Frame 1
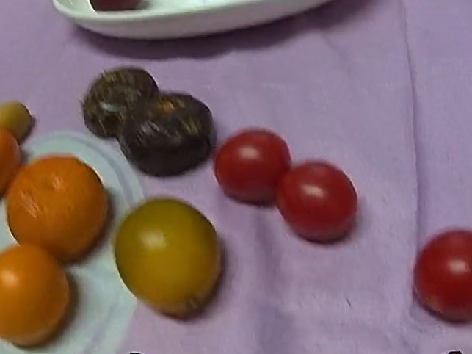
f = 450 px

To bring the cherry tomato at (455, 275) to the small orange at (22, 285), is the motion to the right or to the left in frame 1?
left
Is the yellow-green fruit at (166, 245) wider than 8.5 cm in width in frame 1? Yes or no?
no
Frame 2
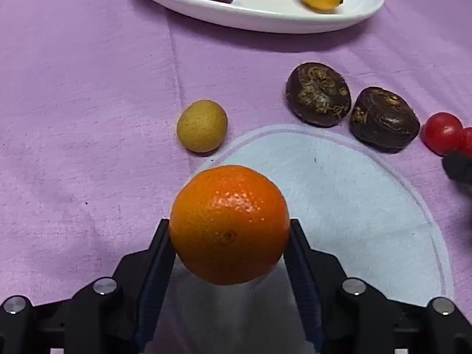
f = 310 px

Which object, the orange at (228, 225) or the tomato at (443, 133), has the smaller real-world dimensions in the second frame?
the tomato
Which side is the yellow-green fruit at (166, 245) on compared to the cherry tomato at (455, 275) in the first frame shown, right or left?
left
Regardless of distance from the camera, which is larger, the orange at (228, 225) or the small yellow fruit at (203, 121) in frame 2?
the orange
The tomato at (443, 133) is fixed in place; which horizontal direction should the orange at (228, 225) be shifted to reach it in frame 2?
right
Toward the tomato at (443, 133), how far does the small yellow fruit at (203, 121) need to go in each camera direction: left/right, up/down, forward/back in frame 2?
15.4 cm right, 0.2 cm down, 1.6 cm forward
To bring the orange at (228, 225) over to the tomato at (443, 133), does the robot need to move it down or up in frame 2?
up
